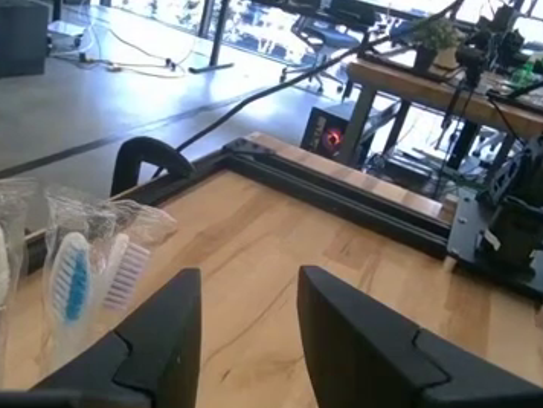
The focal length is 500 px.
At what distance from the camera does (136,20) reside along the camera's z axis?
16.982 ft

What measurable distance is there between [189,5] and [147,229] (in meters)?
5.227

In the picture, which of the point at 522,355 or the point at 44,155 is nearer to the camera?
the point at 522,355

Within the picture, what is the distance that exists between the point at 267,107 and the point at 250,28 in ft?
3.830

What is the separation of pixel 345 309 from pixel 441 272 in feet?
1.771

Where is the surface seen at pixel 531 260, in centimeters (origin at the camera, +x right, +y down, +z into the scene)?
(29.5, 6.4, 60.6)

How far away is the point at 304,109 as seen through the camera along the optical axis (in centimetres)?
425.6

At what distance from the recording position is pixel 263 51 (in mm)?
4809

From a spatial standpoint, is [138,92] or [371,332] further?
[138,92]

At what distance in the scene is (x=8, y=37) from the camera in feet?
10.372

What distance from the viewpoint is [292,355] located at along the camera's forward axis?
0.405 m

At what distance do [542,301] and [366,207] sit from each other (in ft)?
0.725

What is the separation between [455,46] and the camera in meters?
1.857

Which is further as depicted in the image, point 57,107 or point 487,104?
point 57,107

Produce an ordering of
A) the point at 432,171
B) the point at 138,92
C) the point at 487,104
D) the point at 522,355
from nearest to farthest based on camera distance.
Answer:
the point at 522,355, the point at 487,104, the point at 432,171, the point at 138,92

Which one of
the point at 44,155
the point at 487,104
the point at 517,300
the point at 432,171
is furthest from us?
the point at 432,171

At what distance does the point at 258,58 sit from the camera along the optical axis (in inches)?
191.58

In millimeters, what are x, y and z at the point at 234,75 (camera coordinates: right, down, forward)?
(-367, -1225, 4683)

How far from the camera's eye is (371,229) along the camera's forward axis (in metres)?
0.644

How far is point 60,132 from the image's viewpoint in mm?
2762

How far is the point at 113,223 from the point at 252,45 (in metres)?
4.907

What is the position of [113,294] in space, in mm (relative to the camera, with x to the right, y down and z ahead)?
(-61, 35, 185)

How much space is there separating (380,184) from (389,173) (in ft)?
6.602
